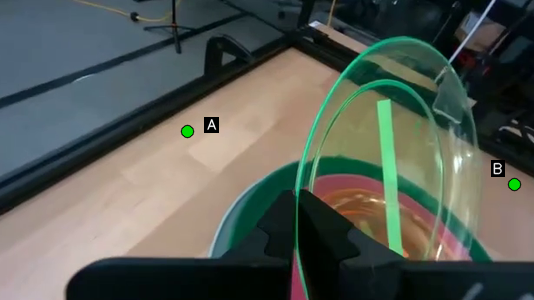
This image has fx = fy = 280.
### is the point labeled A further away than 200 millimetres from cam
Yep

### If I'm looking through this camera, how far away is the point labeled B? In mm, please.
402 millimetres

